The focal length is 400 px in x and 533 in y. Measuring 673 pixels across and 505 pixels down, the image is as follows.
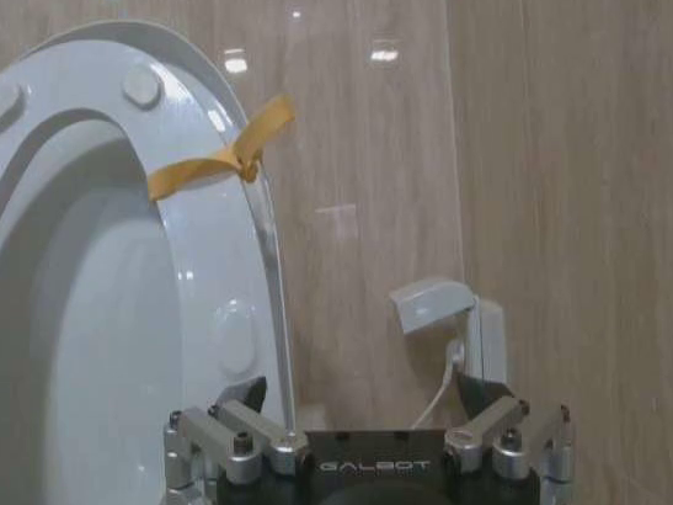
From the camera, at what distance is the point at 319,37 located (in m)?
0.719

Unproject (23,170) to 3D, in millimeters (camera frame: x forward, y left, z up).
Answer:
(389, 299, 59)

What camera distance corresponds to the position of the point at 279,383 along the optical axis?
1.043 feet

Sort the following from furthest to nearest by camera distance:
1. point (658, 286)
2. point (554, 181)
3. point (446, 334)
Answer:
point (446, 334)
point (554, 181)
point (658, 286)

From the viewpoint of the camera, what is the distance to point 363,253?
2.274ft

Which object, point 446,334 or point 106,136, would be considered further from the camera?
point 446,334

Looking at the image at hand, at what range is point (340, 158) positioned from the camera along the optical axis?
2.311ft

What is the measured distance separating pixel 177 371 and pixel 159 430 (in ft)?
0.157

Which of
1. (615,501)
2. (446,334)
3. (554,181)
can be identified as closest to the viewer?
(615,501)

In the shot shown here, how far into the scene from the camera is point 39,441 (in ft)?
1.327

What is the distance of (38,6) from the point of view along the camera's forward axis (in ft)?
2.282

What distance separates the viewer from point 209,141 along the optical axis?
14.65 inches

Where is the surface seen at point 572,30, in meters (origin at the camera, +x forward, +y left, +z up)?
(0.390, -0.237, 0.166)

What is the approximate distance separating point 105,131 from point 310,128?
1.185 ft

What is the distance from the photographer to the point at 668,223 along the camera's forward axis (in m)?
0.290

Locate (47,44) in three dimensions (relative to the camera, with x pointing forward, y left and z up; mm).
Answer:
(449, 319, 171)

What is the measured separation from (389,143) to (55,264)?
1.657 ft

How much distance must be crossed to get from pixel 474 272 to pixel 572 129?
0.975 ft

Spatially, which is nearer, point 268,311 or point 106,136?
point 268,311

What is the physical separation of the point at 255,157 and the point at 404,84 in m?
0.429

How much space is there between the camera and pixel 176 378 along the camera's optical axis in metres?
0.411

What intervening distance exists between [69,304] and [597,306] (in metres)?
0.541

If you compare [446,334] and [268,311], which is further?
[446,334]
